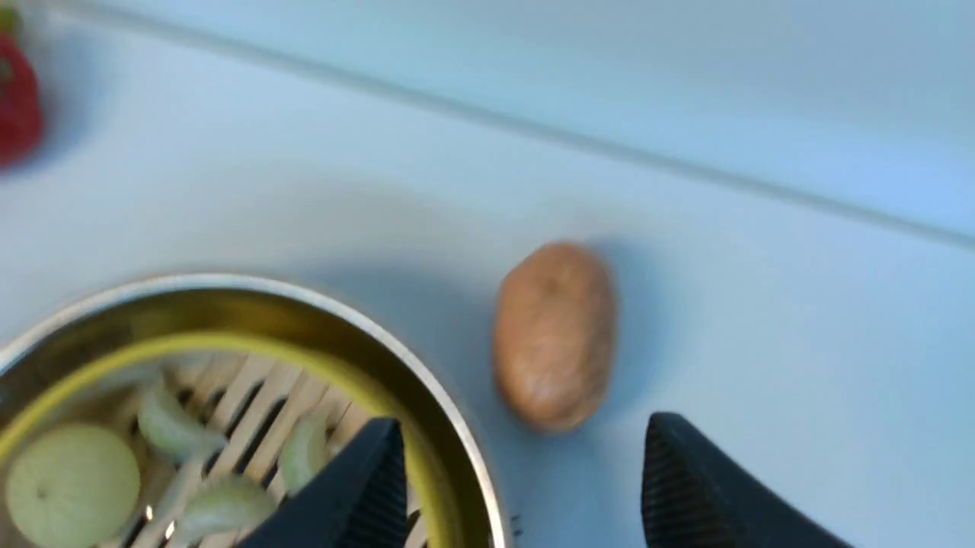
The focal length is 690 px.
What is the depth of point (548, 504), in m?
0.375
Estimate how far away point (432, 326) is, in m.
0.395
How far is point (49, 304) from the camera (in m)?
0.405
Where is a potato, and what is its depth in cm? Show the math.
Pixel: (557, 299)
Edge pixels: (545, 431), (564, 242)
Size in the image = √((564 - 545)² + (431 - 242)²) = 190 px
Physical size ≈ 10.1 cm
Distance from the camera = focal length · physical size / size in the image = 690 · 10.1 / 190 = 36.7 cm
